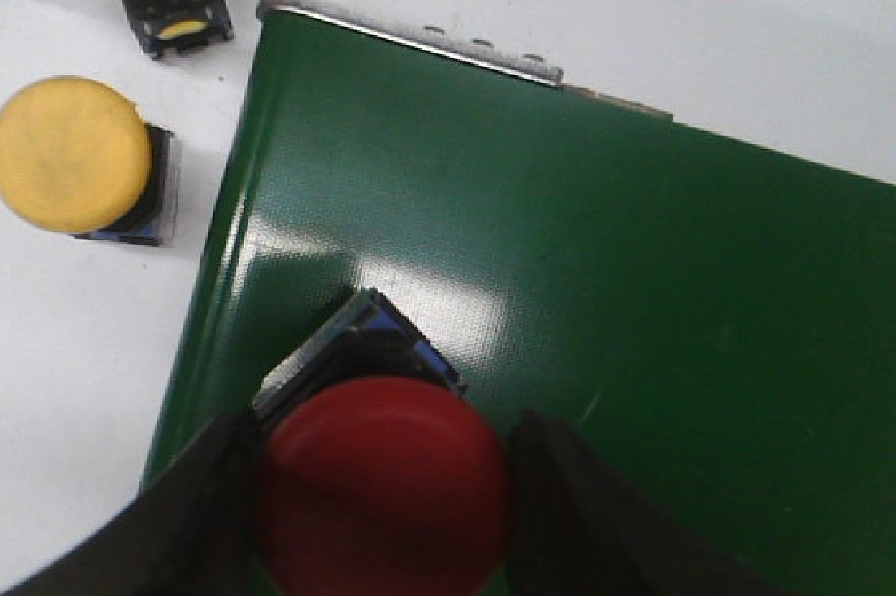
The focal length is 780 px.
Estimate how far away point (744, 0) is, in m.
0.284
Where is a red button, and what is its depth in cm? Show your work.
Position in the image: (385, 473)
Edge pixels: (258, 506), (507, 506)
Size in the image = 507 − 258 = 249 px
True size ≈ 3.8 cm
Distance from the camera = focal length × true size / size in the image = 780 × 3.8 / 249 = 11.9 cm
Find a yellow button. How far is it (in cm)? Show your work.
Position in the image: (68, 141)
Edge pixels: (34, 223), (103, 85)
Size in the image = √((103 − 34)² + (223 − 85)²) = 154 px
True size ≈ 3.7 cm
Distance from the camera = focal length × true size / size in the image = 780 × 3.7 / 154 = 18.7 cm
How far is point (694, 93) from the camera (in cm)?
28.2
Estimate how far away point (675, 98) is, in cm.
28.2
